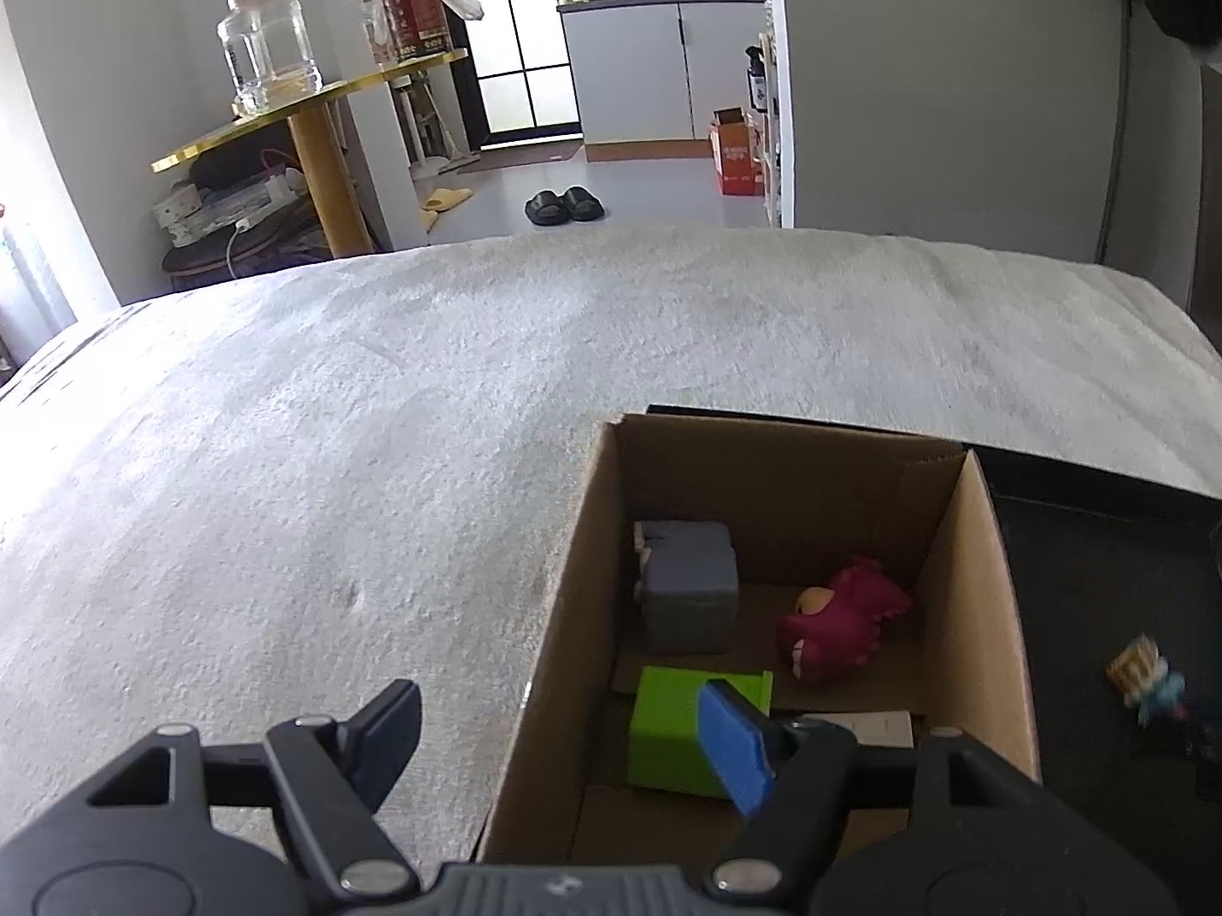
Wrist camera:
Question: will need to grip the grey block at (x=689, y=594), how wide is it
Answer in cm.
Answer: 4.2 centimeters.

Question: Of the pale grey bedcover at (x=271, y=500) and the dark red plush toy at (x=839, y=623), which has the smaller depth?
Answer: The dark red plush toy.

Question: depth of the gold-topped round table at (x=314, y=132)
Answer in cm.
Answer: 85.0 centimeters.

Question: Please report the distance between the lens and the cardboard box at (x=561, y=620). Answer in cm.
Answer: 20.0 centimeters.

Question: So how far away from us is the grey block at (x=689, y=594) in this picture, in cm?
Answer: 25.1 centimeters.

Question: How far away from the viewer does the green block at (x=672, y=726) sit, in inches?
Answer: 8.3 inches.

